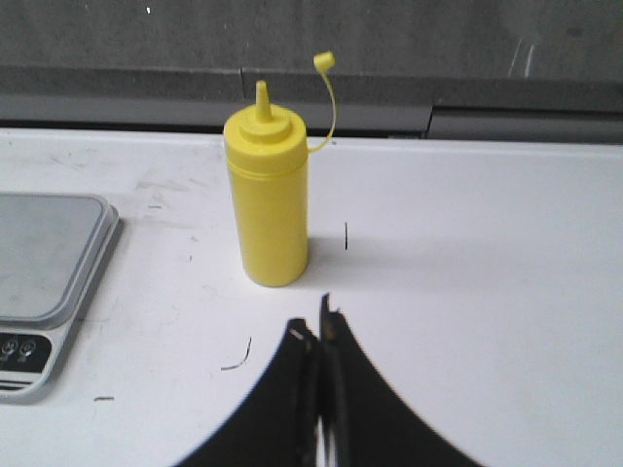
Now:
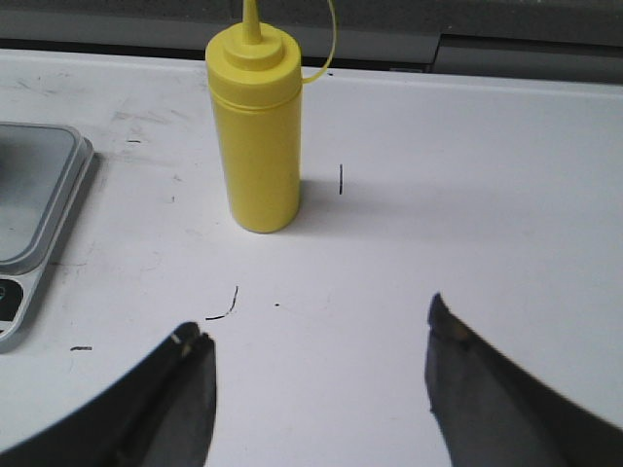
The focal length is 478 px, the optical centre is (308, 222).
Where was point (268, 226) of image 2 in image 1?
[278, 280]
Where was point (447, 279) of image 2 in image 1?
[448, 329]
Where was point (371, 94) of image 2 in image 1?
[371, 160]
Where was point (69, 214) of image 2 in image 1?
[95, 274]
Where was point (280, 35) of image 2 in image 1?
[288, 114]
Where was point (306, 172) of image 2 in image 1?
[313, 231]
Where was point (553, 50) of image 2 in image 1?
[536, 117]
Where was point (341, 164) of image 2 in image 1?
[345, 222]
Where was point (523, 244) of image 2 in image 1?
[519, 294]
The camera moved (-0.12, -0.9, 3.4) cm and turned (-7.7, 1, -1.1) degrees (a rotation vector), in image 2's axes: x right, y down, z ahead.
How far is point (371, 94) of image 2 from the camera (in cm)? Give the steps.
In image 1: (371, 160)
Lens distortion: small
Without the rotation = (371, 160) rotated by (7.7, -1, 1.1) degrees = (366, 95)
Disparity in x = 366 − 371 = -5 px, too small to triangulate
Depth ≈ 53.1 cm
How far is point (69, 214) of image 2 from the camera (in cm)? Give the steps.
In image 1: (95, 274)
Lens distortion: small
Without the rotation = (95, 274) rotated by (7.7, -1, 1.1) degrees = (86, 206)
Disparity in x = 86 − 69 = 17 px
Pixels from centre = 86 − 308 = -222 px
Depth = (focal length × move right − pixels from centre × move ahead) / disparity = (478 × (-0.12) − (-222) × 3.4) / 17 = (-57.36 − (-754.8)) / 17 = 697.44 / 17 = 41.0 cm
